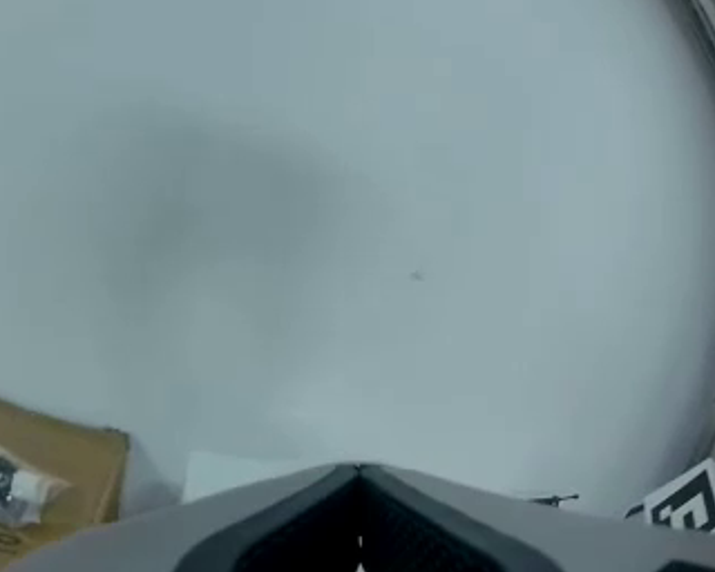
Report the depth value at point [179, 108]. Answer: 41.0 cm.
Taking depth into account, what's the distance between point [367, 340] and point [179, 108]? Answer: 46.3 cm.
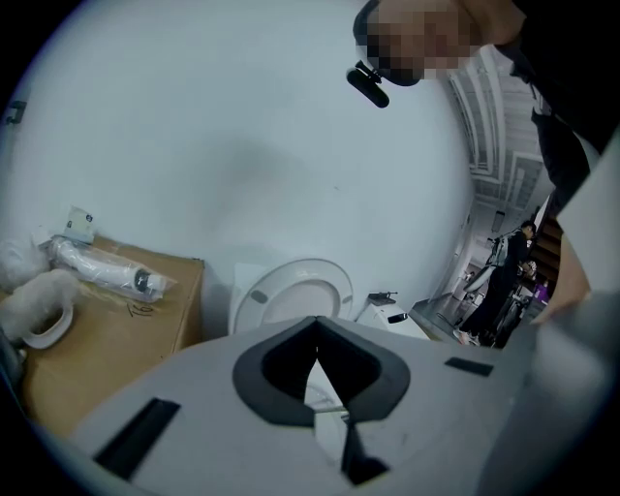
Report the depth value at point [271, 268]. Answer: 29.7 cm.
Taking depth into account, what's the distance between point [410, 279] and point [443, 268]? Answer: 133.8 cm.
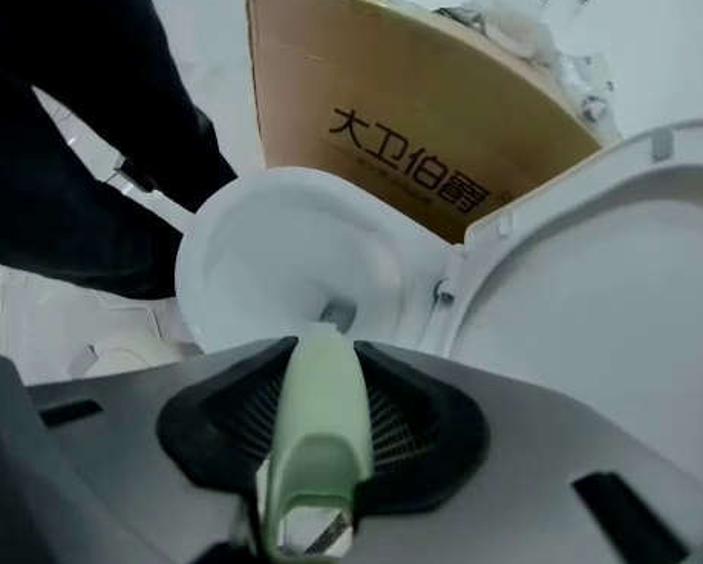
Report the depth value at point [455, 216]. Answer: 46.3 cm.
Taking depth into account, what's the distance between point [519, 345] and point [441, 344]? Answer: 9.7 cm.
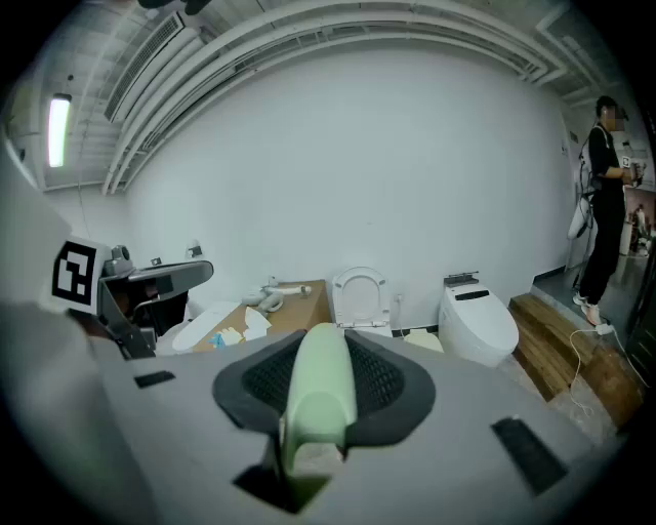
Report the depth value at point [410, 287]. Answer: 113.2 cm.
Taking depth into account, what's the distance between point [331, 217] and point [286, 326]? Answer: 76.1 cm.
